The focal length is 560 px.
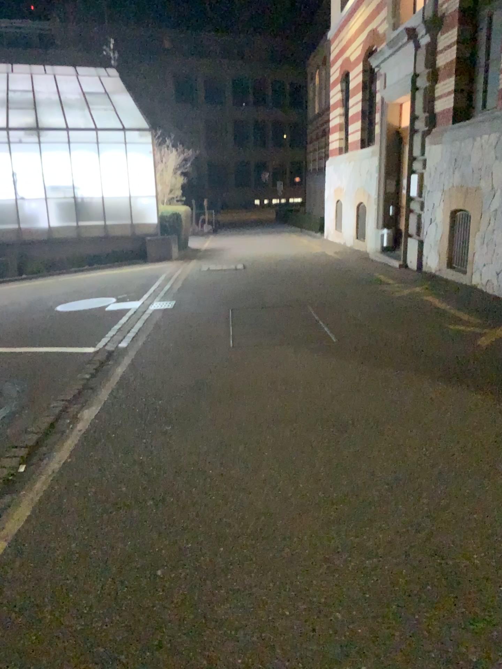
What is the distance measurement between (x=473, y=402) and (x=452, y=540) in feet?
5.70

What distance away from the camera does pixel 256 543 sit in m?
2.50

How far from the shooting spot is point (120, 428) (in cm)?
391

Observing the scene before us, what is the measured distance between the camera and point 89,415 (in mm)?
4195

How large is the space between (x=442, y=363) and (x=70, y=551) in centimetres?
348

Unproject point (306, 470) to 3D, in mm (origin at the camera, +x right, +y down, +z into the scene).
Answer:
(317, 812, 3154)

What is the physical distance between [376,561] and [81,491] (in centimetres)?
163

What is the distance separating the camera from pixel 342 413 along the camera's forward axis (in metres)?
3.96

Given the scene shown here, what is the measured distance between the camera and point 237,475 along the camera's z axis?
10.3 feet

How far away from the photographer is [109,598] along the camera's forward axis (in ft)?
7.22

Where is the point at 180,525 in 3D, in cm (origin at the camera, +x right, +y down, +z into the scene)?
(-33, 96, 268)

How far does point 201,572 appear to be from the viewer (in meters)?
2.33

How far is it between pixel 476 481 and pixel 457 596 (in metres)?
0.94

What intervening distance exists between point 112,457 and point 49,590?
1.23 metres

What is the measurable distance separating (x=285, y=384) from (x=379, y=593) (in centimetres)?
251

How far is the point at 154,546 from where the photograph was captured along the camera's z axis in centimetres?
253

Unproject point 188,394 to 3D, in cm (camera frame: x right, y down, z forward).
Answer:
(-50, 54, 447)

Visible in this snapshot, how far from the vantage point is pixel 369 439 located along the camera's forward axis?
352 centimetres
